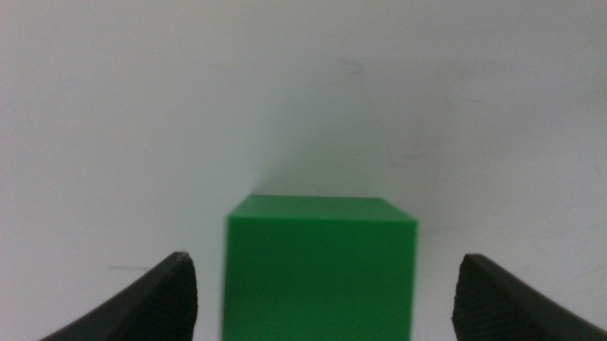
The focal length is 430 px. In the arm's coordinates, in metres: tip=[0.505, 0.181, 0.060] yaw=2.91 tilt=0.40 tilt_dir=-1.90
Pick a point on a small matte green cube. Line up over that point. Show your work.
Small matte green cube: at (321, 255)
Spot straight below the gripper: (323, 288)
Error right in the image ≈ -0.001 m
Error up in the image ≈ 0.010 m
Image right, in the arm's axes = (cos(yaw), sin(yaw)) = (cos(2.91), sin(2.91)) = (-0.973, 0.230)
Image up, in the arm's axes = (-sin(yaw), cos(yaw)) = (-0.230, -0.973)
Move = error right · image right + error up · image up = -0.001 · (-0.973, 0.230) + 0.010 · (-0.230, -0.973) = (-0.001, -0.010) m
Goal = tip + move = (0.505, 0.181) + (-0.001, -0.010) = (0.504, 0.171) m
Distance to move = √((-0.001)² + (-0.010)²) = 0.010 m
Lined up already (within 0.02 m)? 0.010 < 0.02, so yes
